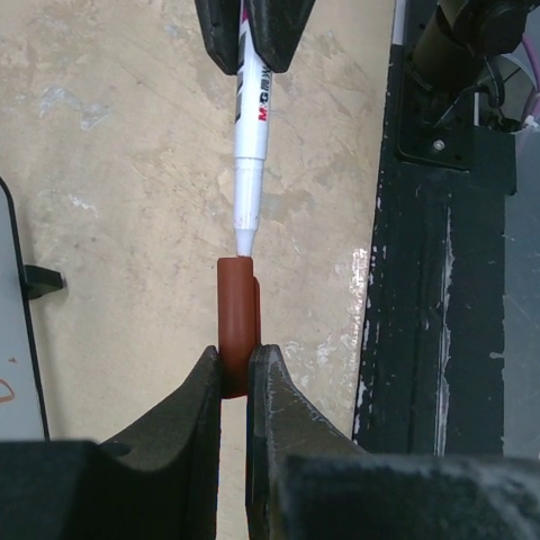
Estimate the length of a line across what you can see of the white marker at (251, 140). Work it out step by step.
Physical size ≈ 5.8 cm
Edge pixels: (246, 256), (255, 52)
Size in pixels = √((255 - 246)² + (256 - 52)²) = 204 px
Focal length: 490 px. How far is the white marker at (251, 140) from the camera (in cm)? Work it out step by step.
Distance = focal length · physical size / size in pixels = 490 · 5.8 / 204 = 13.9 cm
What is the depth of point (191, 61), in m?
0.430
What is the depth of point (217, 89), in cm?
42.4
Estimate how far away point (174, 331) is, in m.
0.350
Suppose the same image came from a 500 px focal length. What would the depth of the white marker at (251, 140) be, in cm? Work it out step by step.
Distance = focal length · physical size / size in pixels = 500 · 5.8 / 204 = 14.2 cm
